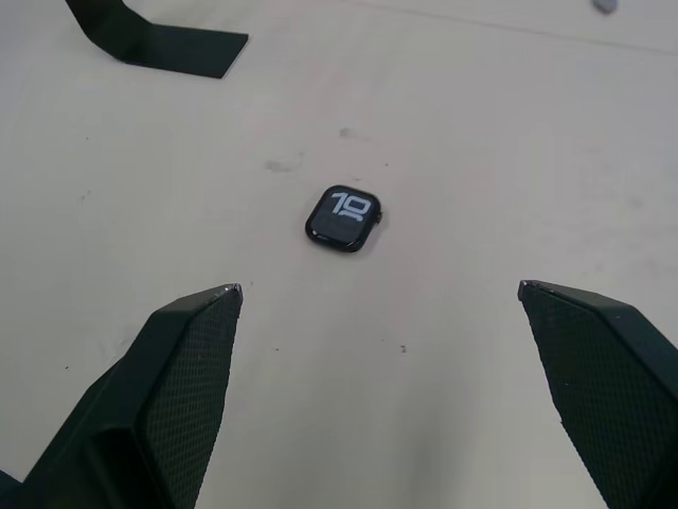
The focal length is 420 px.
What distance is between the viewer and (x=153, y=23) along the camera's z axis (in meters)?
0.356

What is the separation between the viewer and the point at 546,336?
0.300 feet

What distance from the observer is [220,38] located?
33.5cm

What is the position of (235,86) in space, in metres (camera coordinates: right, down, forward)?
(-0.076, -0.122, 0.306)

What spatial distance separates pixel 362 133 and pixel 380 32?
0.367ft

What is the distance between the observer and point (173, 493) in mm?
63

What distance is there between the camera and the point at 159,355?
0.211ft

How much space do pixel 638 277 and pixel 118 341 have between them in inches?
10.21

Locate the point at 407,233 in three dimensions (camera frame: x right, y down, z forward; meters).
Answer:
(0.037, -0.010, 0.227)

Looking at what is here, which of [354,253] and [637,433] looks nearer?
[637,433]

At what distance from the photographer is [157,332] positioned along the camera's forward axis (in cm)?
6.9

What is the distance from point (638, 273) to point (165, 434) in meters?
0.226

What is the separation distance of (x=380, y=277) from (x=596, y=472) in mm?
145

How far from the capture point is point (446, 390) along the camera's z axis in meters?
0.157

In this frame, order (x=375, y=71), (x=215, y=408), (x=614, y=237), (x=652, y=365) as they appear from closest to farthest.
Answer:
1. (x=652, y=365)
2. (x=215, y=408)
3. (x=614, y=237)
4. (x=375, y=71)

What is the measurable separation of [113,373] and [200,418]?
0.019 m

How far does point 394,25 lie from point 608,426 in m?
0.333

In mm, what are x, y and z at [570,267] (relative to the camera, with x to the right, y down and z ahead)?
(114, 8, 205)

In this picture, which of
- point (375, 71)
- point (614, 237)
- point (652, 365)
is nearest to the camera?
point (652, 365)

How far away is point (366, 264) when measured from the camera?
22.0 centimetres

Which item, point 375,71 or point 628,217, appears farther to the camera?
point 375,71

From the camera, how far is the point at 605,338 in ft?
0.231
